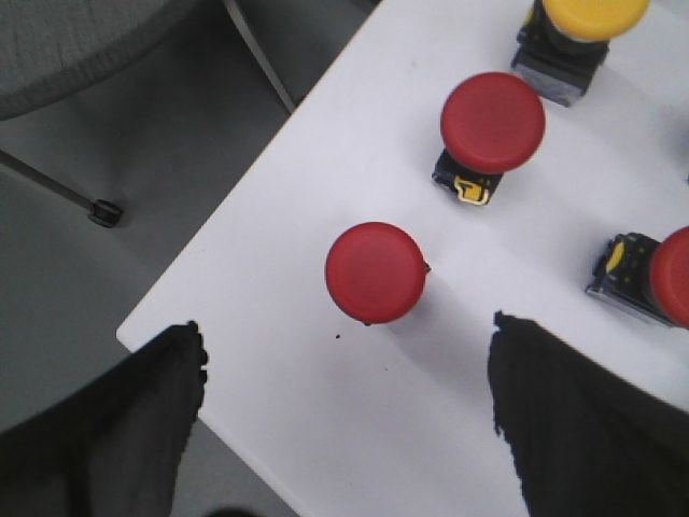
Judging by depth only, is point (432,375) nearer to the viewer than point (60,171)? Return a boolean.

true

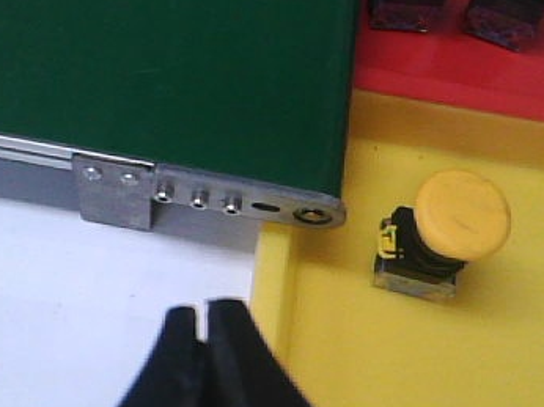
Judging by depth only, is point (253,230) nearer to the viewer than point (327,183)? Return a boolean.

false

